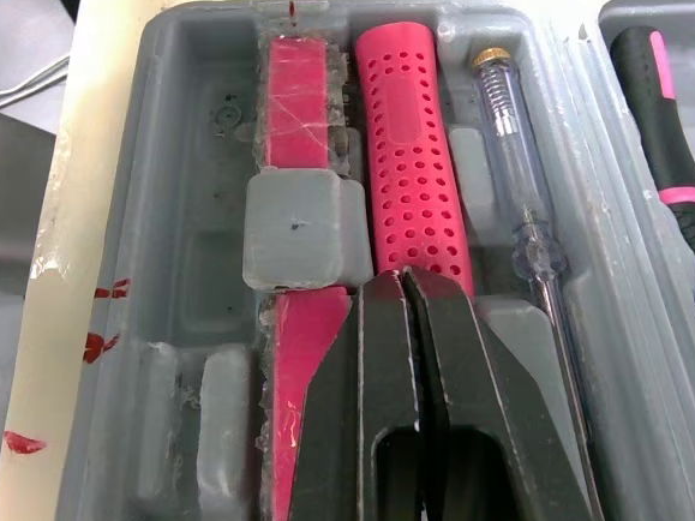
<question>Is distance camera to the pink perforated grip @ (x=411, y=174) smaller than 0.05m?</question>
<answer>No.</answer>
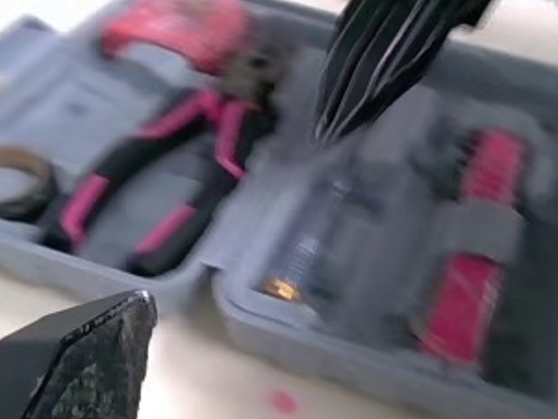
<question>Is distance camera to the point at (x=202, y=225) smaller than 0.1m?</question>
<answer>No.</answer>
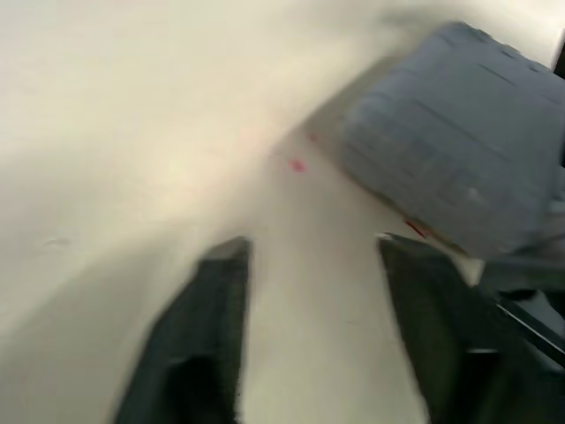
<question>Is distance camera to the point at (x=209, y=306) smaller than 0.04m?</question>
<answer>No.</answer>
